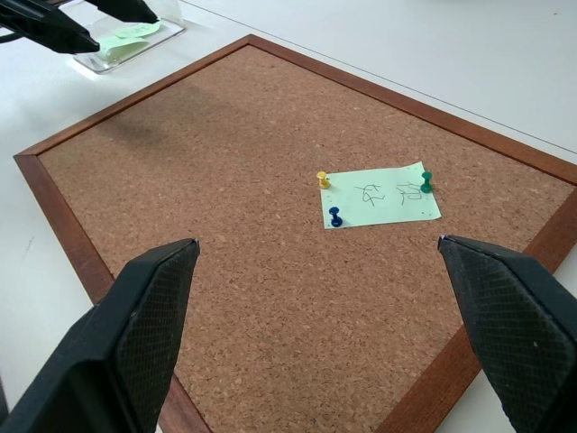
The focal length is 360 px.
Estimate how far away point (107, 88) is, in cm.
41.1
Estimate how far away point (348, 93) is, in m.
0.33
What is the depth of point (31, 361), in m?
0.20
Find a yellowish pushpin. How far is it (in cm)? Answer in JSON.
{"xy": [323, 182], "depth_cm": 25.2}
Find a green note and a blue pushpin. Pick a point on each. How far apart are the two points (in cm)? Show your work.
Green note: at (381, 196), depth ≈ 24.3 cm
Blue pushpin: at (334, 211), depth ≈ 23.2 cm
Difference in the image plane ≈ 3.6 cm
Depth difference = 24.3 − 23.2 = 1.1 cm
Total distance = √(difference in the image plane² + depth difference²) = √(3.6² + 1.1²) = 3.8 cm
